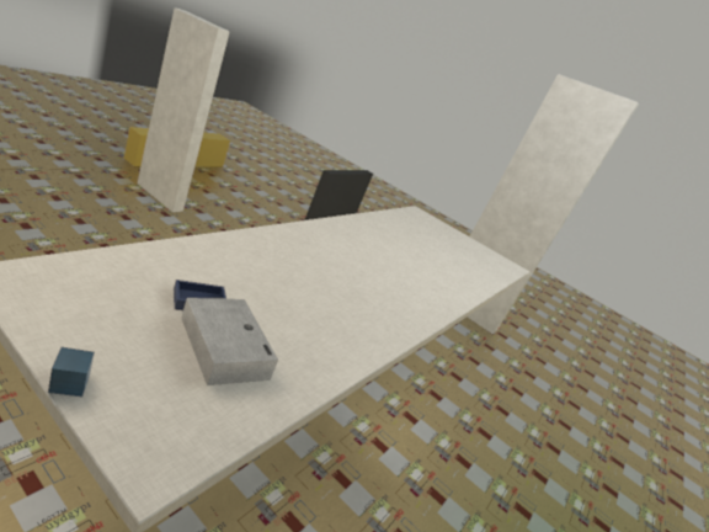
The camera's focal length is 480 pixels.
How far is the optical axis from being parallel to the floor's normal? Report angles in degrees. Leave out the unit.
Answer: 66
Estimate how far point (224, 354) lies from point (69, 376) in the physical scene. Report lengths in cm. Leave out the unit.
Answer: 25.4
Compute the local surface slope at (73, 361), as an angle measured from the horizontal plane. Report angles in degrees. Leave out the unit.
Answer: 0
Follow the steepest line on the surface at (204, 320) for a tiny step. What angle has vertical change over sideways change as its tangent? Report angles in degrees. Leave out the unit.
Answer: 1
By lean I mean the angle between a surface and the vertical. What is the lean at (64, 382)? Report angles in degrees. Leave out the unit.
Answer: 0
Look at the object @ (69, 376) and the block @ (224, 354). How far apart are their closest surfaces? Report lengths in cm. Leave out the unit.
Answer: 18.9
